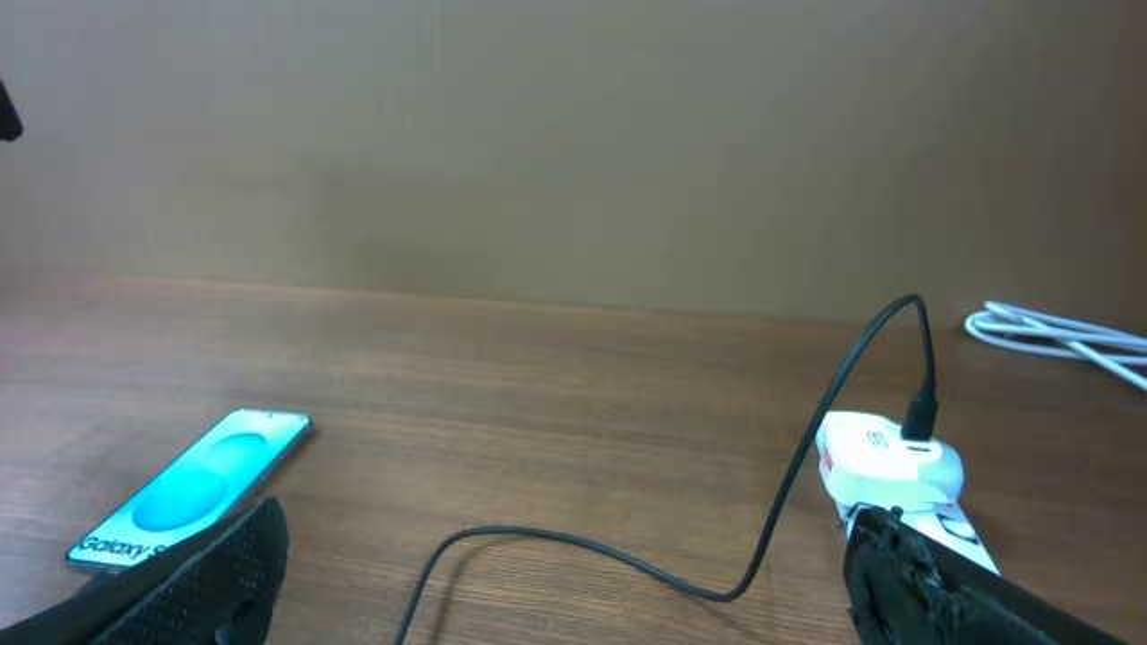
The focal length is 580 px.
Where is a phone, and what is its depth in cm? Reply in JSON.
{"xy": [228, 459], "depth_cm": 38.5}
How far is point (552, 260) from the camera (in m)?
0.63
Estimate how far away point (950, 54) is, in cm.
49.7
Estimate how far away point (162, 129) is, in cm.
63.4
